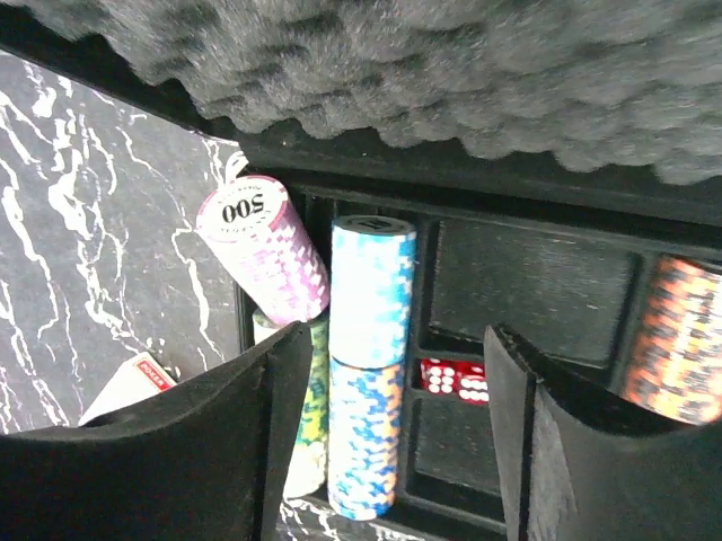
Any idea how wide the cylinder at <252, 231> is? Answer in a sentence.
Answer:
I'd estimate 39mm.
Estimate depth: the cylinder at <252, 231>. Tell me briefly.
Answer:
199mm or so.
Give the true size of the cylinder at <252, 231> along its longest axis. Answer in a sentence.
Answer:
It's 75mm long.
